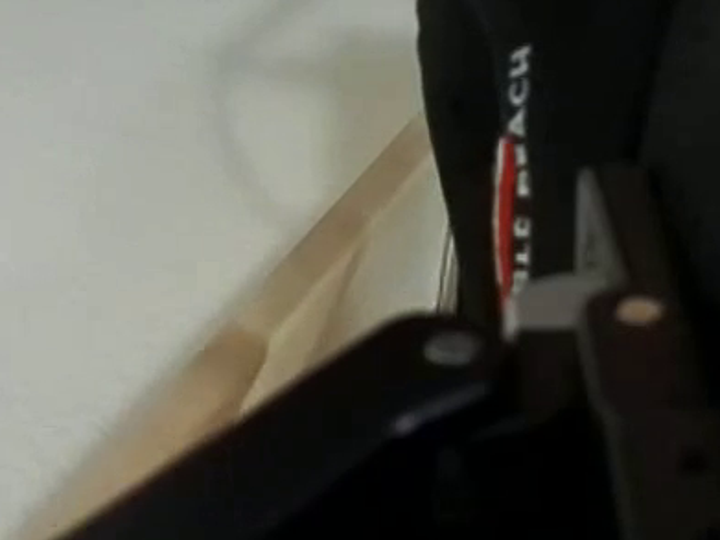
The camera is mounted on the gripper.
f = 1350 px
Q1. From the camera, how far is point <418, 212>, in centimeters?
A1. 48.3

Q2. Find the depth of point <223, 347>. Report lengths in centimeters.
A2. 41.2

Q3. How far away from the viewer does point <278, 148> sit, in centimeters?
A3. 97.0

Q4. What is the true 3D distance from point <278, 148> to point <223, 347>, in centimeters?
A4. 56.9

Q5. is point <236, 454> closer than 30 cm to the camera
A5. yes

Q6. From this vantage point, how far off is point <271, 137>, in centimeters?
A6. 97.8

